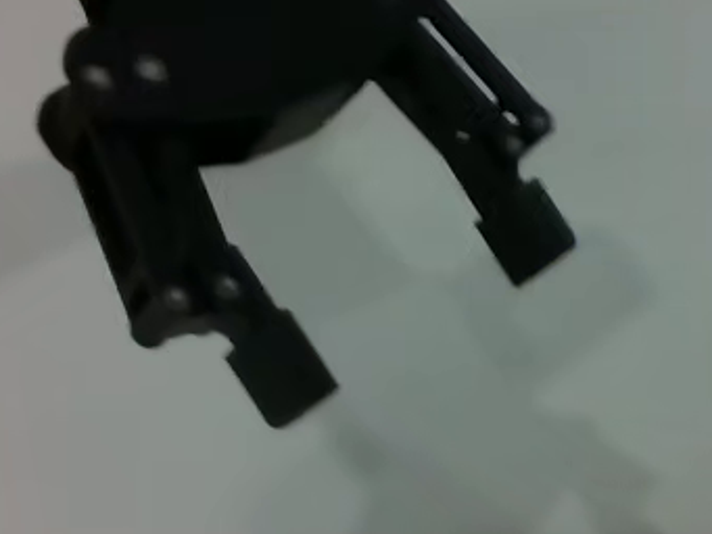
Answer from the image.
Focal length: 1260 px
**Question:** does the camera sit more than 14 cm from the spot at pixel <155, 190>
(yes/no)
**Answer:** Yes.

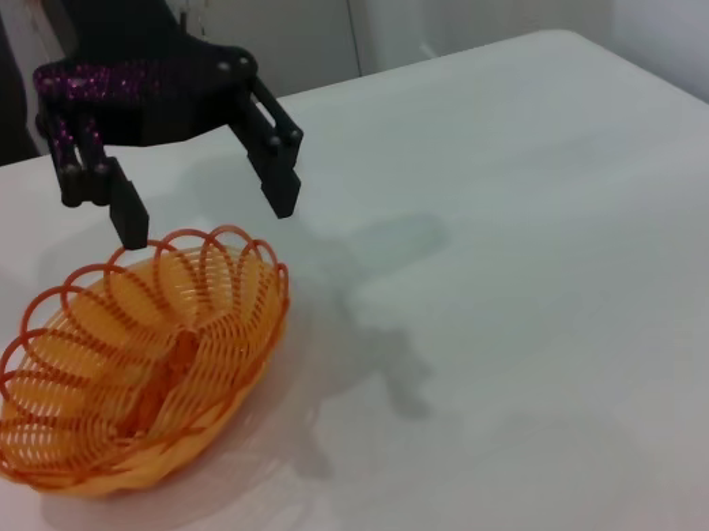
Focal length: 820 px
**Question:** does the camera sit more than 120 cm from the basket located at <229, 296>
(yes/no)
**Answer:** No.

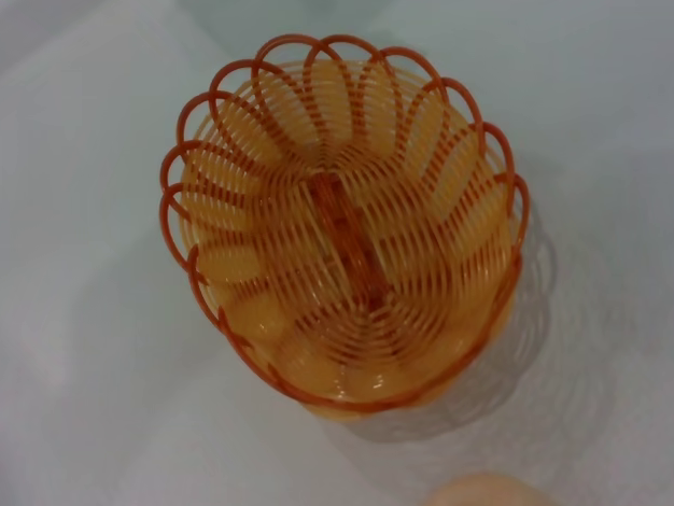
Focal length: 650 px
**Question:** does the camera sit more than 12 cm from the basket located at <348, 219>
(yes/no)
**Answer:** Yes.

